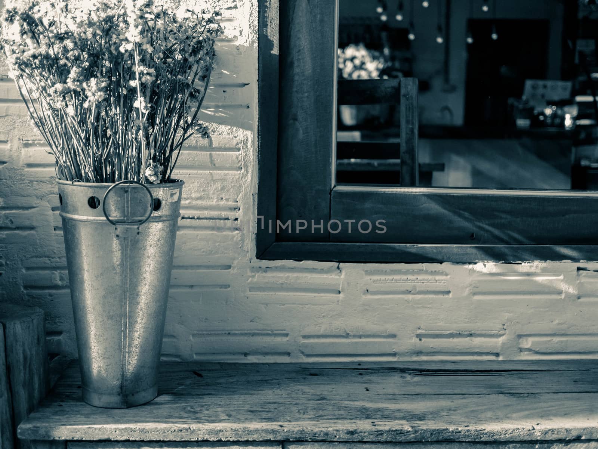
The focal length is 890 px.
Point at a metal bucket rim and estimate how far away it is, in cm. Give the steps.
Position in the image: (109, 184)
Endpoints: (56, 182), (184, 183)
Size in the image = √((184 − 56)² + (183 − 182)²) = 128 px
Real size ≈ 18.9 cm
Distance = focal length × real size ÷ size in the image = 890 × 18.9 ÷ 128 = 131.4 cm
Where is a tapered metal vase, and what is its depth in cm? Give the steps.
Position in the image: (119, 282)
Endpoints: (119, 406), (122, 182)
Size in the image = √((122 − 119)² + (406 − 182)²) = 224 px
Real size ≈ 32.7 cm
Distance = focal length × real size ÷ size in the image = 890 × 32.7 ÷ 224 = 129.9 cm
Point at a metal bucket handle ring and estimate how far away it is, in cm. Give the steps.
Position in the image: (127, 222)
Endpoints: (101, 206), (153, 201)
Size in the image = √((153 − 101)² + (206 − 201)²) = 52 px
Real size ≈ 7.3 cm
Distance = focal length × real size ÷ size in the image = 890 × 7.3 ÷ 52 = 124.9 cm
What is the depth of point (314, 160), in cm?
153.2
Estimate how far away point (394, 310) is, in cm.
157.3
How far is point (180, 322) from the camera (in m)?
1.56
